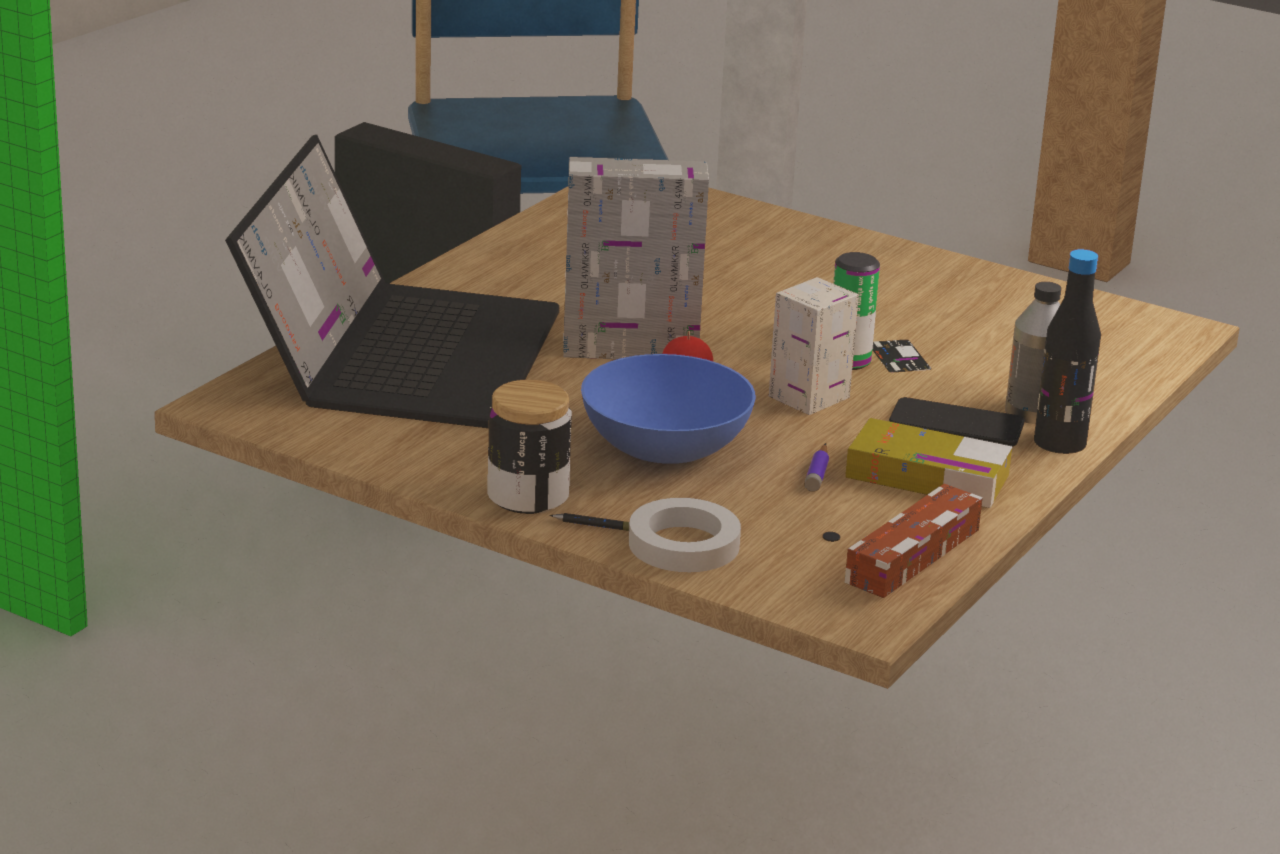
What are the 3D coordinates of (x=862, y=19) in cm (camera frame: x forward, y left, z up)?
(695.8, -58.5, 107.1)

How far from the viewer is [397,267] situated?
4.360 m

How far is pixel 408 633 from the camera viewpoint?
4.120 meters

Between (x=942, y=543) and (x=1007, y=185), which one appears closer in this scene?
(x=942, y=543)

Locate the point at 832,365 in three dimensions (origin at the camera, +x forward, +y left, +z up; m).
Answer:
(3.046, -0.221, 0.071)

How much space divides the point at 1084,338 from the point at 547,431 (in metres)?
0.618

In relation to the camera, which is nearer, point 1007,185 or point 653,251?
point 653,251

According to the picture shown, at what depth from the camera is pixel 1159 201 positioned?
5.886 m

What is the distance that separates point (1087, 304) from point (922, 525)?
362 mm

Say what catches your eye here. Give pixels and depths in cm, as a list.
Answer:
- card (899, 356): 320.0 cm
- pen (593, 521): 278.7 cm

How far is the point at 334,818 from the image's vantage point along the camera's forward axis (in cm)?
367.6

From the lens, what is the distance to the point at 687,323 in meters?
3.141

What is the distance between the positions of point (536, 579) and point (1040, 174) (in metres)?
1.713

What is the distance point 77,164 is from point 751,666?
95.46 inches

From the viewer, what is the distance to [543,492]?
9.175 feet

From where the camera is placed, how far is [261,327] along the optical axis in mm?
5099

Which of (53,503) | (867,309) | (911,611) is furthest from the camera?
(53,503)

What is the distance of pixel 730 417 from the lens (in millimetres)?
2976
